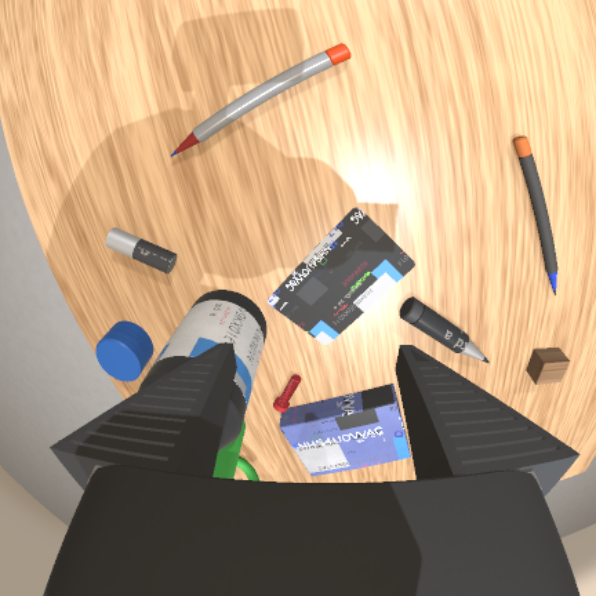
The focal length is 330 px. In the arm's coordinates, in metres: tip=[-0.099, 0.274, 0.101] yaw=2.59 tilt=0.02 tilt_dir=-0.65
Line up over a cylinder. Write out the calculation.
Cylinder: pixel (124, 351)
Going straight down, the gripper lands at: (321, 253)
Gap right in the picture ≈ -0.140 m
Gap up in the picture ≈ -0.062 m
Picture right, in the arm's axes = (cos(yaw), sin(yaw)) = (cos(2.59), sin(2.59)) = (-0.852, 0.524)
Picture up, in the arm's axes = (-sin(yaw), cos(yaw)) = (-0.524, -0.852)
Move = gap right × picture right + gap up × picture up = -0.140 × (-0.852, 0.524) + (-0.062) × (-0.524, -0.852) = (0.152, -0.021) m
New position = tip + move = (-0.099, 0.274) + (0.152, -0.021) = (0.053, 0.253) m
Distance to move = √(0.152² + (-0.021)²) = 0.153 m
Lined up before the move (within 0.02 m)? 0.153 ≥ 0.02, so no
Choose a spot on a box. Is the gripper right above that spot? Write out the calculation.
Box: pixel (346, 431)
Going straight down, the gripper lands at: (321, 253)
Gap right in the picture ≈ 0.023 m
Gap up in the picture ≈ -0.137 m
Picture right, in the arm's axes = (cos(yaw), sin(yaw)) = (cos(2.59), sin(2.59)) = (-0.852, 0.524)
Picture up, in the arm's axes = (-sin(yaw), cos(yaw)) = (-0.524, -0.852)
Move = gap right × picture right + gap up × picture up = 0.023 × (-0.852, 0.524) + (-0.137) × (-0.524, -0.852) = (0.052, 0.129) m
New position = tip + move = (-0.099, 0.274) + (0.052, 0.129) = (-0.047, 0.403) m
Distance to move = √(0.052² + 0.129²) = 0.139 m
Lined up (within 0.02 m)? 0.139 ≥ 0.02, so no
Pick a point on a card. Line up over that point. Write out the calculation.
Card: pixel (341, 277)
Going straight down, the gripper lands at: (321, 253)
Gap right in the picture ≈ 0.013 m
Gap up in the picture ≈ -0.017 m
Picture right, in the arm's axes = (cos(yaw), sin(yaw)) = (cos(2.59), sin(2.59)) = (-0.852, 0.524)
Picture up, in the arm's axes = (-sin(yaw), cos(yaw)) = (-0.524, -0.852)
Move = gap right × picture right + gap up × picture up = 0.013 × (-0.852, 0.524) + (-0.017) × (-0.524, -0.852) = (-0.002, 0.021) m
New position = tip + move = (-0.099, 0.274) + (-0.002, 0.021) = (-0.101, 0.295) m
Distance to move = √((-0.002)² + 0.021²) = 0.021 m
Lined up before the move (within 0.02 m)? 0.021 ≥ 0.02, so no
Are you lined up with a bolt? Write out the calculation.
Bolt: pixel (286, 393)
Going straight down, the gripper lands at: (321, 253)
Gap right in the picture ≈ -0.025 m
Gap up in the picture ≈ -0.110 m
Picture right, in the arm's axes = (cos(yaw), sin(yaw)) = (cos(2.59), sin(2.59)) = (-0.852, 0.524)
Picture up, in the arm's axes = (-sin(yaw), cos(yaw)) = (-0.524, -0.852)
Move = gap right × picture right + gap up × picture up = -0.025 × (-0.852, 0.524) + (-0.110) × (-0.524, -0.852) = (0.079, 0.081) m
New position = tip + move = (-0.099, 0.274) + (0.079, 0.081) = (-0.020, 0.355) m
Distance to move = √(0.079² + 0.081²) = 0.113 m
Lined up (within 0.02 m)? 0.113 ≥ 0.02, so no
